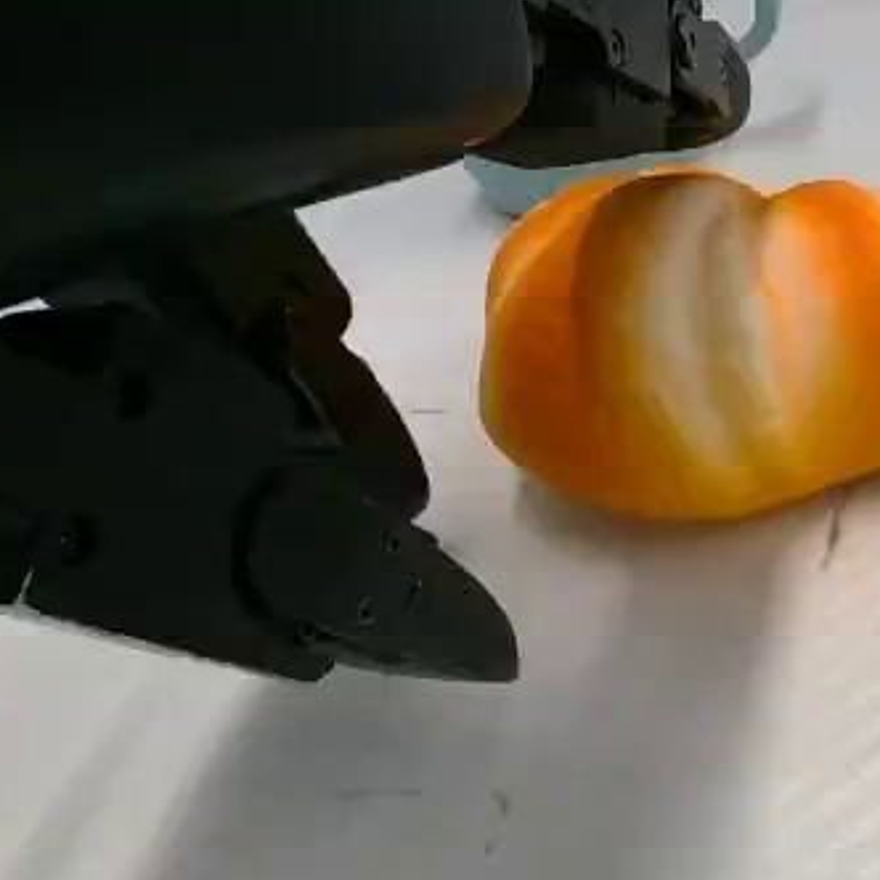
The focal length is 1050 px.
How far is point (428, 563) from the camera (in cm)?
12.5
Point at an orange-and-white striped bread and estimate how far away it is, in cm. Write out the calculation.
Position in the image: (714, 348)
Edge pixels: (768, 508), (787, 191)
Apparent span = sqrt((787 - 768)^2 + (508 - 191)^2) = 318 px
True span: about 5.2 cm
Distance = focal length * true span / apparent span = 1050 * 5.2 / 318 = 17.2 cm
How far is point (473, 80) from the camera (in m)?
0.08
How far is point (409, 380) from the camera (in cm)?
25.2
